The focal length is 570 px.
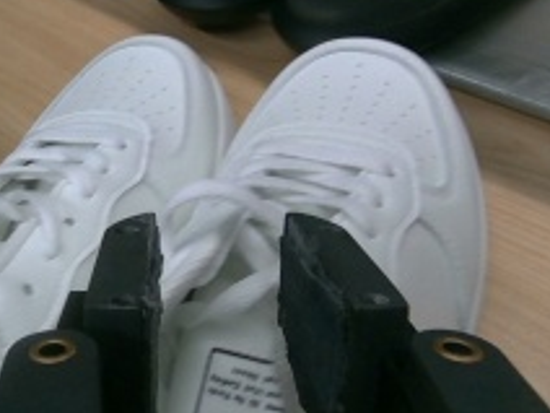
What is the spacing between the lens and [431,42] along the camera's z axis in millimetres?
288

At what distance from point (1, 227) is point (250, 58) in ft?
0.649

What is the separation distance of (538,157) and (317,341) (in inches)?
8.37

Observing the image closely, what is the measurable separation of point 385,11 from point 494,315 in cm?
14.6

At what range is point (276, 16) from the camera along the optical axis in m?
0.296

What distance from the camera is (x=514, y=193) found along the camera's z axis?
25.8 cm

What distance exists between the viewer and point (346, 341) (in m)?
0.079

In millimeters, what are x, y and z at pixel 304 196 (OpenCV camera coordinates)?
(8, -3, 169)

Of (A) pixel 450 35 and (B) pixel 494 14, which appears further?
(B) pixel 494 14

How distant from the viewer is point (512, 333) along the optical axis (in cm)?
22.2

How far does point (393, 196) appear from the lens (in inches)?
6.79

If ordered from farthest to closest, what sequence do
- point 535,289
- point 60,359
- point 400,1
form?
1. point 400,1
2. point 535,289
3. point 60,359

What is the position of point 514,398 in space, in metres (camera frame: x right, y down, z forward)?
(0.027, 0.022, 0.068)

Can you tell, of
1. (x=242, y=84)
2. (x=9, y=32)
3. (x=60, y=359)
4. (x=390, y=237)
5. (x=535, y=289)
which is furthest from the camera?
(x=9, y=32)

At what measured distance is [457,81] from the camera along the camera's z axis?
0.294 metres

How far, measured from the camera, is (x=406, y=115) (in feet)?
0.657

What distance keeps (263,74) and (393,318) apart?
25.9 centimetres

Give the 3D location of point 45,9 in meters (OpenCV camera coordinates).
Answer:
(-0.167, -0.144, 0.393)

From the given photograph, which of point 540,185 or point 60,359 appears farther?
point 540,185

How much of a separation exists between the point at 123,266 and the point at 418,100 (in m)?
0.146

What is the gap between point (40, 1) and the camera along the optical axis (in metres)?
0.400

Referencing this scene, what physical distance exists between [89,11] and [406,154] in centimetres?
28.4
